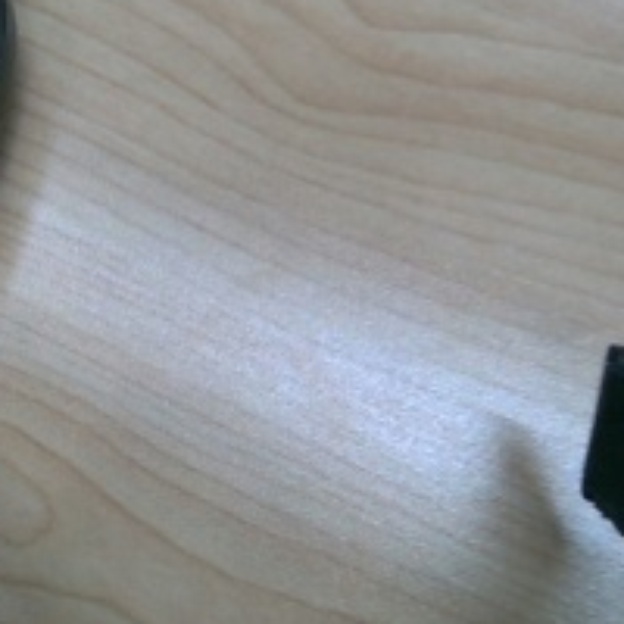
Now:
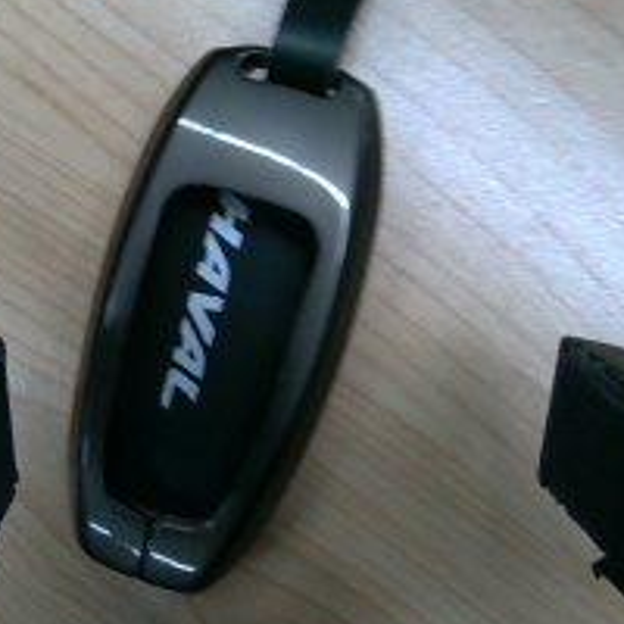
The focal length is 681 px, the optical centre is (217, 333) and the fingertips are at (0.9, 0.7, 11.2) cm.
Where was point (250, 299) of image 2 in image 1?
out of view
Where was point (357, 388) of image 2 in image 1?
[19, 213]
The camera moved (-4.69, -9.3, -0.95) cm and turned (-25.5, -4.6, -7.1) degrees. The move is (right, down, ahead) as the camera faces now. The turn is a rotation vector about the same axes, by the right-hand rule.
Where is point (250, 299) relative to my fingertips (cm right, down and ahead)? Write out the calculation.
Match in image 1: out of view, so can't triangulate
Estimated depth ≈ 11.3 cm
Right of the camera = (x - centre x) · depth / focal length = (250 - 217) · 11.3 / 681 = 0.5 cm
Down from the camera = (y - centre y) · depth / focal length = (299 - 333) · 11.3 / 681 = -0.6 cm
Offset = (right, down, depth) - fingertips = (0.5, -0.6, 11.3) - (0.9, 0.7, 11.2) = (-0.4, -1.3, 0.1) cm
Between the fingers? maybe
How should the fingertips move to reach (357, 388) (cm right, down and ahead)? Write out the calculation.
Match in image 1: (19, 213)
Lens distortion: small
Corrected for the turn = (19, 213) rotated by (25.5, 4.6, 7.1) degrees = (83, -172)
Shift in y = -172 - 388 = -560 px
Pixels from centre = -172 - 333 = -505 px
Depth = (focal length · move down - pixels from centre · move ahead) / shift = (681 · (-9.3) - (-505) · (-0.95)) / (-560) = (-6333.3 - 479.75) / (-560) = -6813.05 / (-560) = 12.2 cm
Right of the camera = (x - centre x) · depth / focal length = (357 - 217) · 12.2 / 681 = 2.5 cm
Down from the camera = (y - centre y) · depth / focal length = (388 - 333) · 12.2 / 681 = 1.0 cm
Offset = (right, down, depth) - fingertips = (2.5, 1.0, 12.2) - (0.9, 0.7, 11.2) = (1.6, 0.3, 1.0) cm
Between the fingers? maybe
